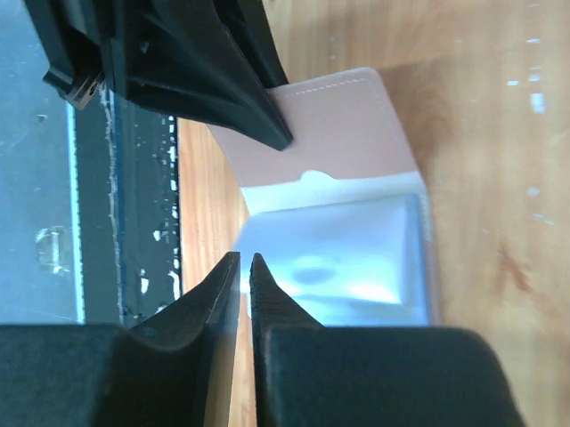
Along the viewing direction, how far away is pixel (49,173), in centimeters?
about 35.0 cm
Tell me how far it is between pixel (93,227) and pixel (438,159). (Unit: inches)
about 10.9 in
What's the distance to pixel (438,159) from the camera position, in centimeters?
about 19.1 cm
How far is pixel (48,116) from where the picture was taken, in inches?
about 13.6 in
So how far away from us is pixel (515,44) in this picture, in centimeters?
about 17.4 cm
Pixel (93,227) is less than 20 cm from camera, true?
nope
